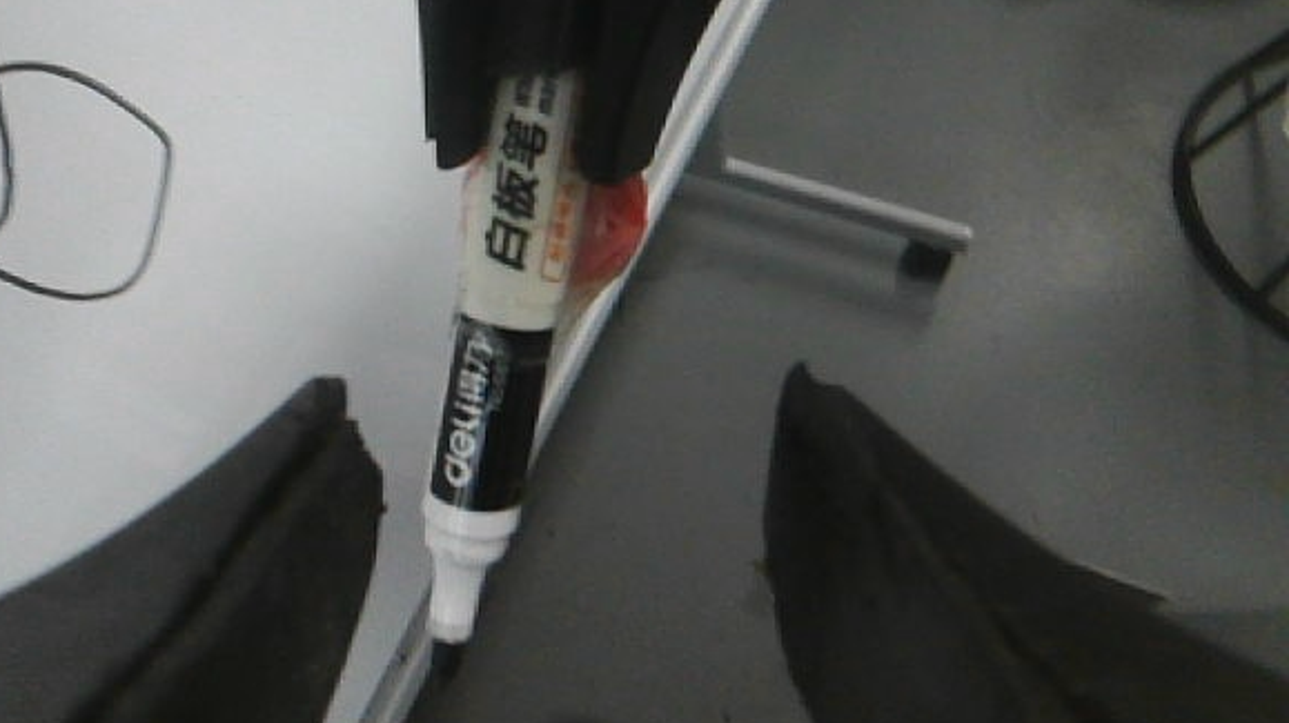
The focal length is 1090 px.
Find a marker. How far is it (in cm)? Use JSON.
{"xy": [524, 194], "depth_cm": 14.4}
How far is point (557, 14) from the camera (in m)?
0.134
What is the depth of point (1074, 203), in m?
1.378
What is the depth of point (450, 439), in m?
0.154
